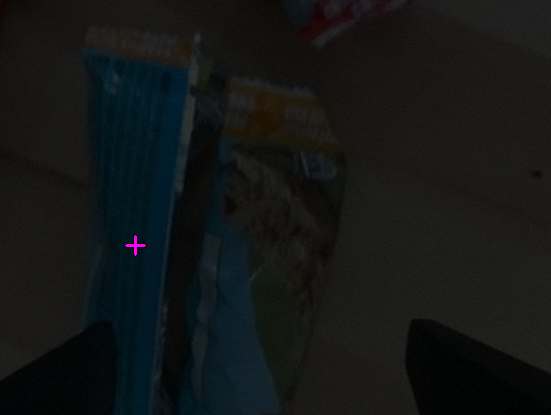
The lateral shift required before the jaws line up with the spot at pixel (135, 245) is three centimetres left.
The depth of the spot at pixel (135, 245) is thirteen centimetres.
